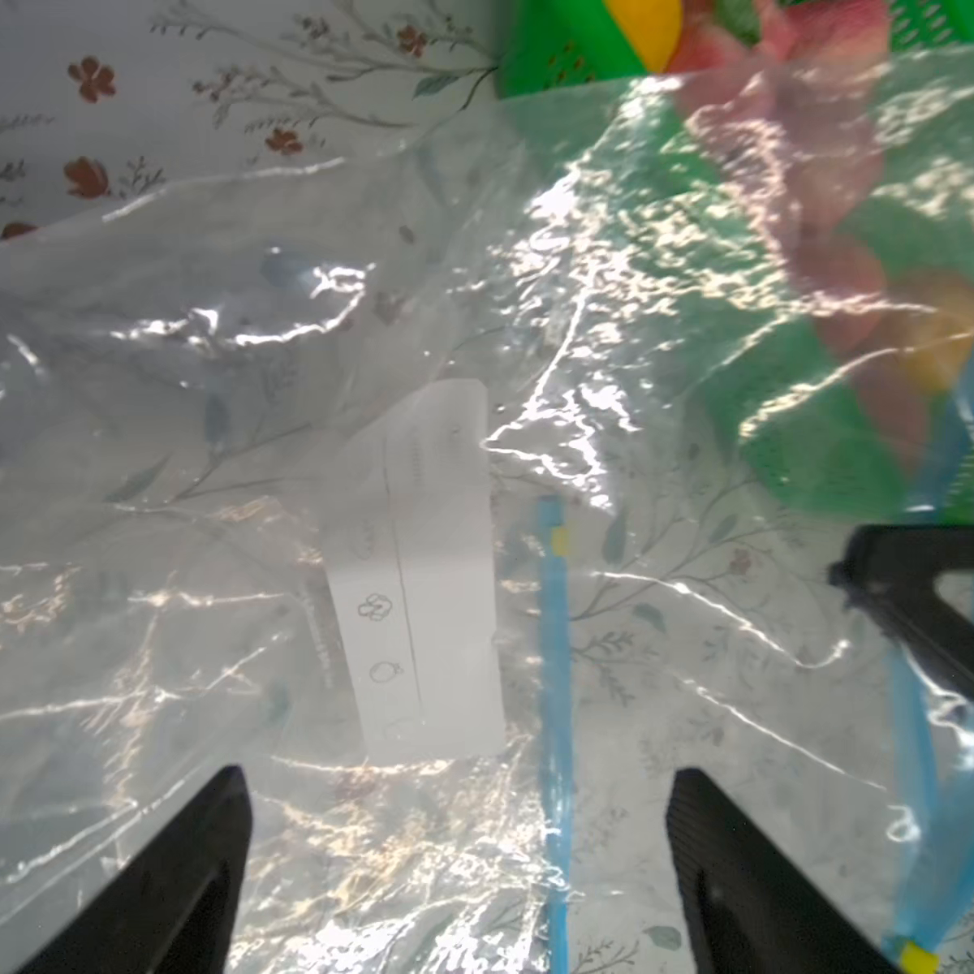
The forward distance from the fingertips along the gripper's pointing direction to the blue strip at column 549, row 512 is eighteen centimetres.
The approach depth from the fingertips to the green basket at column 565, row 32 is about twenty centimetres.
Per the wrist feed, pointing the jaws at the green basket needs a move up.
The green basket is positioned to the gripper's right.
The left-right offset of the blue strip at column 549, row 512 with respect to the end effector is four centimetres to the right.
